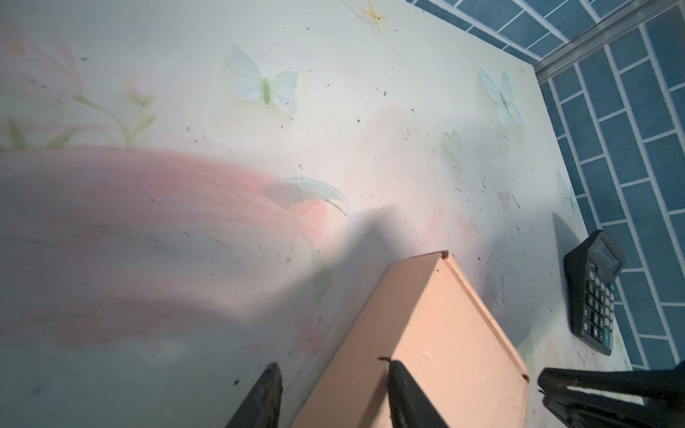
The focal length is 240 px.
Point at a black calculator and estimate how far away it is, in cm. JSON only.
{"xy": [595, 262], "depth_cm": 34.9}
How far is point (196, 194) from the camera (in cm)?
11.5
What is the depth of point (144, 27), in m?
0.118
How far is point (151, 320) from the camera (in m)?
0.097
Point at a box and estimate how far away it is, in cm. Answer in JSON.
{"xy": [424, 323], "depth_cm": 11.7}
